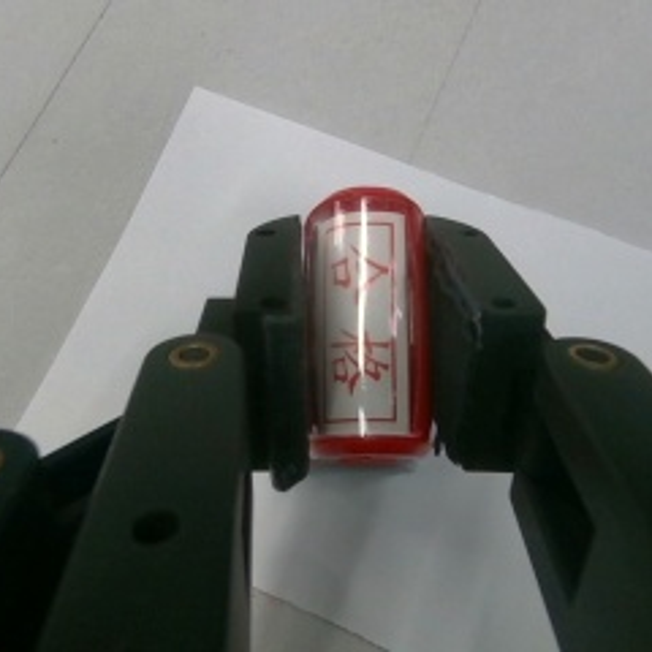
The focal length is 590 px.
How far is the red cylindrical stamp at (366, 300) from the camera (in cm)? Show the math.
True span: about 4.8 cm
Edges: (364, 188), (371, 462)
Span in the image = sqrt((371 - 364)^2 + (462 - 188)^2) = 274 px
Distance from the camera = focal length * true span / span in the image = 590 * 4.8 / 274 = 10.3 cm
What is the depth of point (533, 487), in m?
0.081
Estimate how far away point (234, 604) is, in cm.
5.0
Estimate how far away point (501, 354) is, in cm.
8.3
